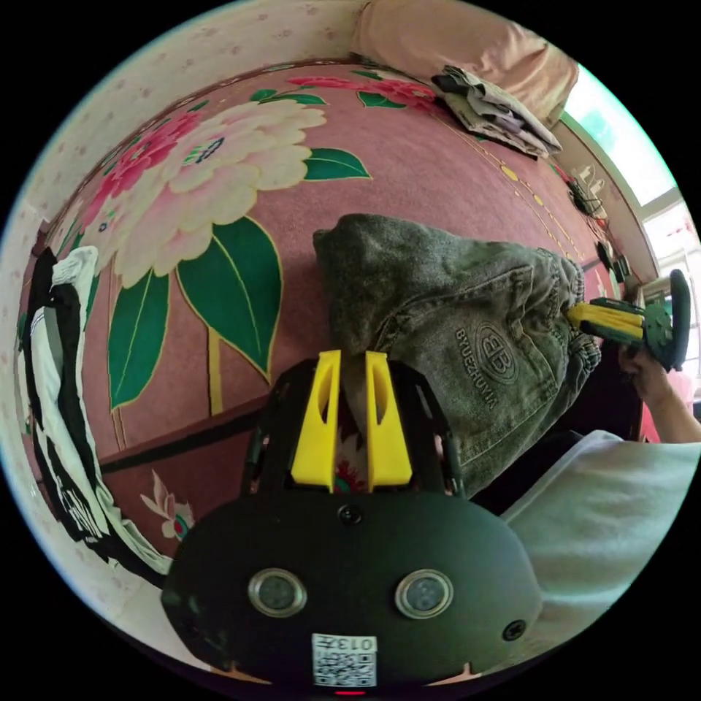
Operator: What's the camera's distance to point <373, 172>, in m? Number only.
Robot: 0.233
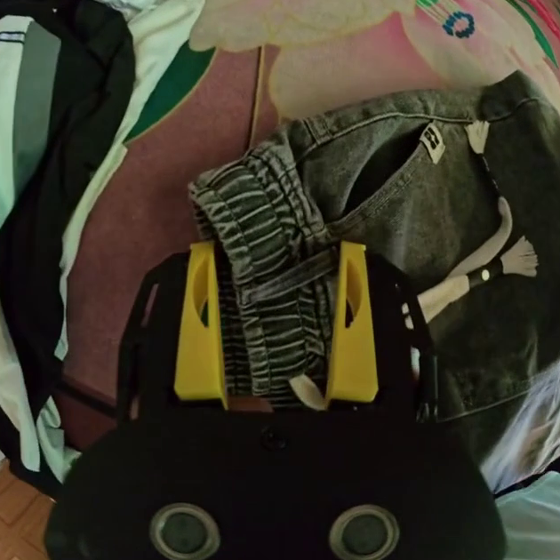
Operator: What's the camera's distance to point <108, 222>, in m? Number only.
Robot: 0.165
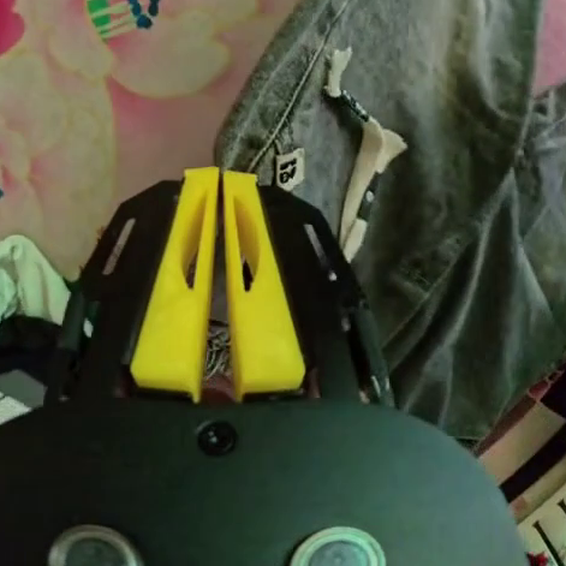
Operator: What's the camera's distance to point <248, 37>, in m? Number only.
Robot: 0.266
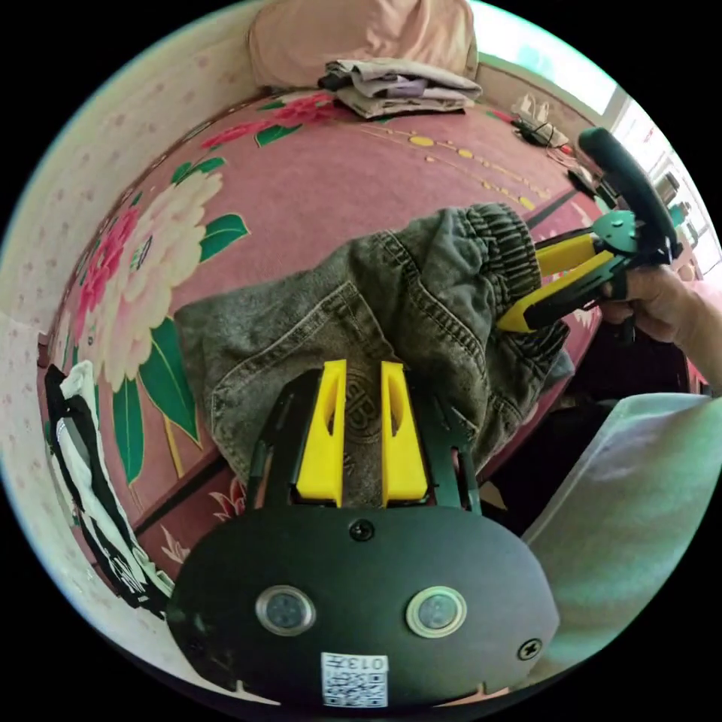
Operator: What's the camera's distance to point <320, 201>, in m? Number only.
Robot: 0.256
